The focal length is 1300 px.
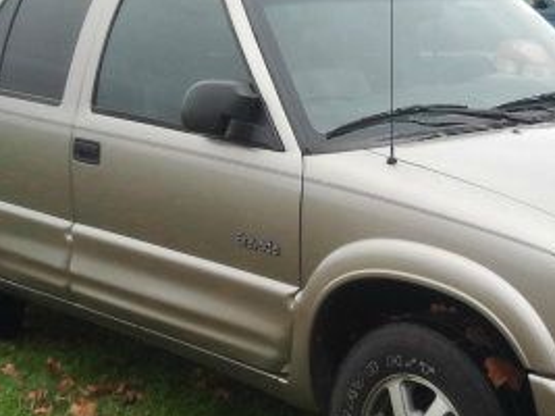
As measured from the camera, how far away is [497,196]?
3930 millimetres

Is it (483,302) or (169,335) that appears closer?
(483,302)

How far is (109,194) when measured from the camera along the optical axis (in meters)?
5.17

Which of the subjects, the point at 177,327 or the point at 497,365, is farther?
the point at 177,327

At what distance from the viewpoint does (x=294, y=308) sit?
4.42 meters

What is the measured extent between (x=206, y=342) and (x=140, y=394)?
107cm

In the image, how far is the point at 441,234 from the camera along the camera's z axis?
12.9 feet

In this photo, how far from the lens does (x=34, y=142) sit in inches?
220

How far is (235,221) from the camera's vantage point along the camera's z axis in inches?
182

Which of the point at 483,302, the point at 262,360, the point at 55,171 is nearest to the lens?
the point at 483,302

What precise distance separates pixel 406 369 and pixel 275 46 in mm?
1314

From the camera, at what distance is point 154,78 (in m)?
5.11

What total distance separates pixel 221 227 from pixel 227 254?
100 mm

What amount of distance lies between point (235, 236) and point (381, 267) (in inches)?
29.1

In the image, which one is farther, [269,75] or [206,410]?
[206,410]

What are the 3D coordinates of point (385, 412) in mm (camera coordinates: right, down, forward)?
(357, 676, 4259)

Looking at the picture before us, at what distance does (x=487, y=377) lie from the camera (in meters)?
3.88

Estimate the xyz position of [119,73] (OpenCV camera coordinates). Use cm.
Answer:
(-63, -53, 527)

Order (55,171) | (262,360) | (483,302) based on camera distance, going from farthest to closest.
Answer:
(55,171), (262,360), (483,302)

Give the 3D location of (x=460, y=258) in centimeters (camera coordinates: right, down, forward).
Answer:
(55, 15, 387)

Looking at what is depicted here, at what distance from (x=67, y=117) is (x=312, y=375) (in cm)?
166

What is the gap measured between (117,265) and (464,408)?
181cm

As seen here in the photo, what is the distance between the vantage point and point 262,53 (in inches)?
184
